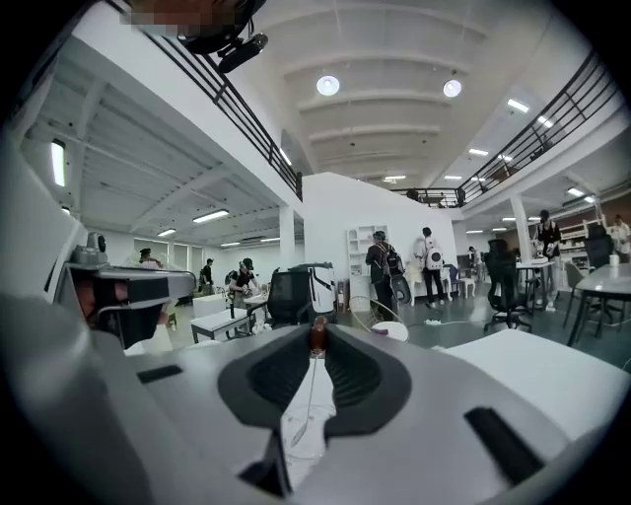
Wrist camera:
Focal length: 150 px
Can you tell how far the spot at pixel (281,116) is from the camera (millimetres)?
Roughly 3592 mm
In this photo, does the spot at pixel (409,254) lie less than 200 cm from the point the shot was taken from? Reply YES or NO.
NO
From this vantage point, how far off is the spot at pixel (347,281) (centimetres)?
Roughly 357.3 cm
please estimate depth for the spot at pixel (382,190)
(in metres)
Roughly 4.021 m
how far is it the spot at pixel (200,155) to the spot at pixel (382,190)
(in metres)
Roughly 4.390 m
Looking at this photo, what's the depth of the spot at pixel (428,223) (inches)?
Roughly 147.0 in
